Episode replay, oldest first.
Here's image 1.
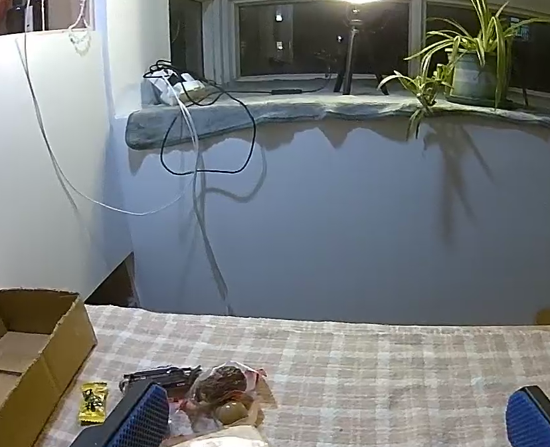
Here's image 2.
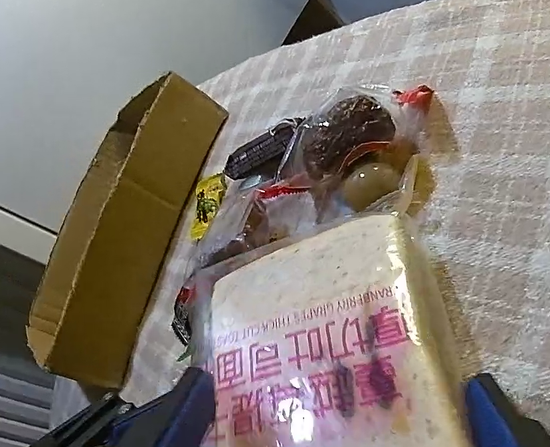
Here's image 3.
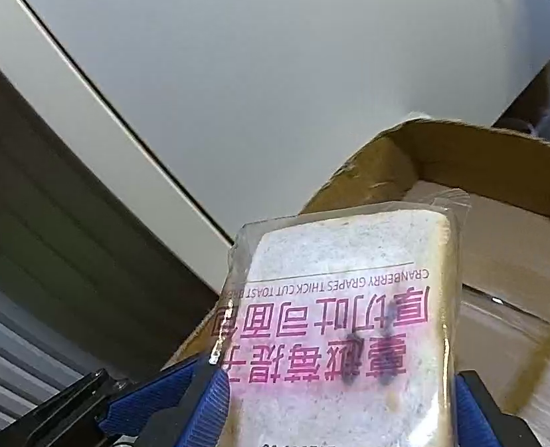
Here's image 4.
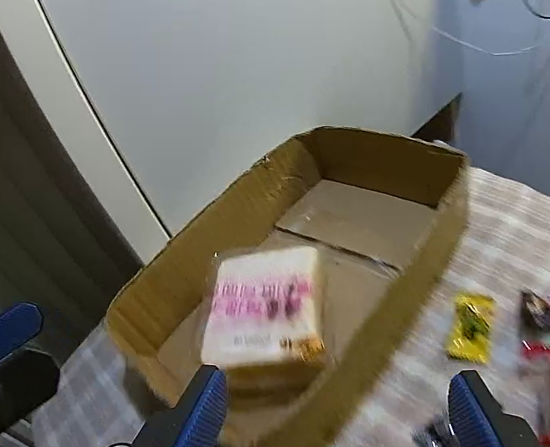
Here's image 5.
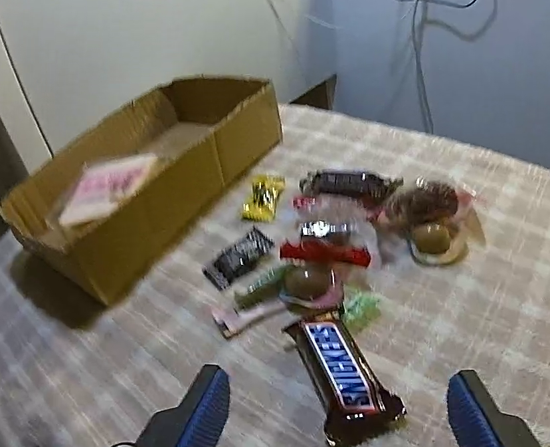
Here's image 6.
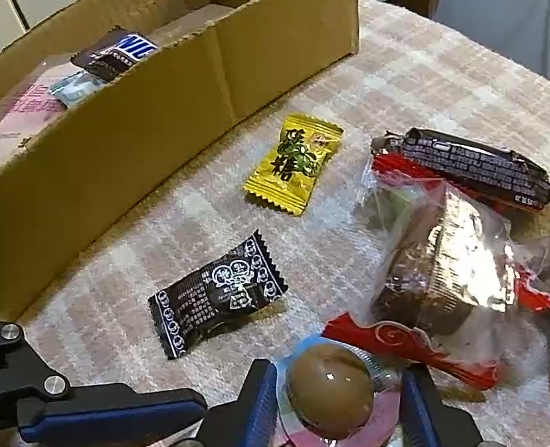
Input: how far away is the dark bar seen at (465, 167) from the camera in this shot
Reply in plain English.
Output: The camera sees the dark bar seen at (465, 167) at a depth of 5.4 inches.
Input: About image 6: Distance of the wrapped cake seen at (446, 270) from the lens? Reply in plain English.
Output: The wrapped cake seen at (446, 270) appears at a camera distance of 4.2 inches.
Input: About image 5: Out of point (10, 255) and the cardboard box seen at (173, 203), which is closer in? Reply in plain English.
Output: The nearer to the camera, of point (10, 255) and the cardboard box seen at (173, 203), is the cardboard box seen at (173, 203).
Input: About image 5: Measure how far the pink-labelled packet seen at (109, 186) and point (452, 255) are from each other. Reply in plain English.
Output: Measured point to point, the pink-labelled packet seen at (109, 186) and point (452, 255) are 11.3 inches apart.
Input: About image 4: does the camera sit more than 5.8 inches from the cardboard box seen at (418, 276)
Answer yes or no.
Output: yes
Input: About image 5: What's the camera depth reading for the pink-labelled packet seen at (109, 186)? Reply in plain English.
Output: The pink-labelled packet seen at (109, 186) has a depth from the camera of 13.6 inches.
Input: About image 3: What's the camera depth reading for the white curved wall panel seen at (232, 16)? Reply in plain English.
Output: The camera sees the white curved wall panel seen at (232, 16) at a depth of 11.5 inches.
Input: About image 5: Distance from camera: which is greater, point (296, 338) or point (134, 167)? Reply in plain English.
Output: Looking at point (296, 338) and point (134, 167), the one further back is point (134, 167).
